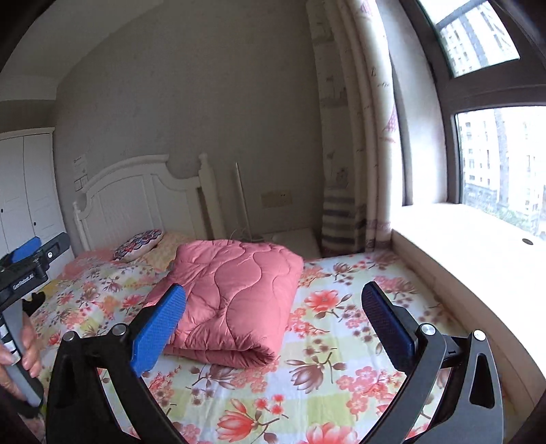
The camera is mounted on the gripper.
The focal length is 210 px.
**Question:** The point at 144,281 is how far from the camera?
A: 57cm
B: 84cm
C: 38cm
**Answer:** A

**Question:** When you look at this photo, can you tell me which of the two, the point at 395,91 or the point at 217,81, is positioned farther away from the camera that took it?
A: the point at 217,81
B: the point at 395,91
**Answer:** A

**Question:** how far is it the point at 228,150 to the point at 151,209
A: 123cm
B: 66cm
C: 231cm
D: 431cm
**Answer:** B

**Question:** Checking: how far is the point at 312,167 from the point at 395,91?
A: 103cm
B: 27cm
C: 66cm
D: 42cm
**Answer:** C

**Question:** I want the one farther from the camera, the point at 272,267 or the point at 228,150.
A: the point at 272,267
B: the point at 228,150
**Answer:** B

